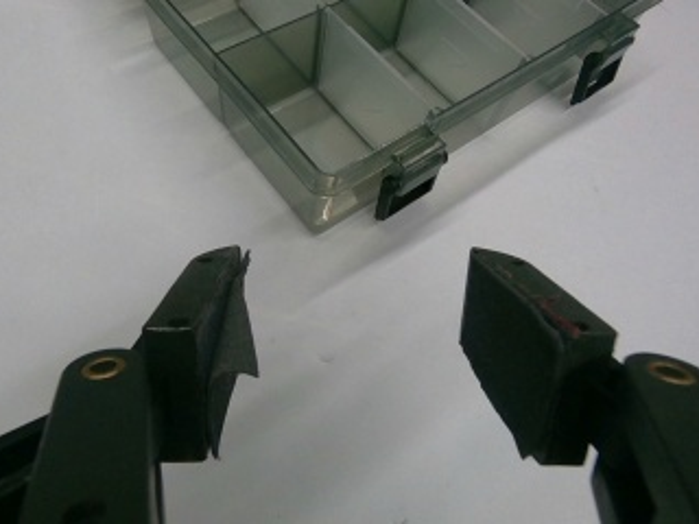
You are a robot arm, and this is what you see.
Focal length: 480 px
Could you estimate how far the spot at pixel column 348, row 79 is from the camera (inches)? About 7.5 inches.
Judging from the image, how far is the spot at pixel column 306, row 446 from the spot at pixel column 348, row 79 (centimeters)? About 13.9 centimeters.
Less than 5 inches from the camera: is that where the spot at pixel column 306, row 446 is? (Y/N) N.
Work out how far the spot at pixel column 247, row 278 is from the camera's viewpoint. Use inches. About 6.8 inches.
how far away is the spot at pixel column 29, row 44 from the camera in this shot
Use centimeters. About 20.2 centimeters.
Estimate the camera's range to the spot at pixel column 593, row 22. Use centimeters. About 19.6 centimeters.
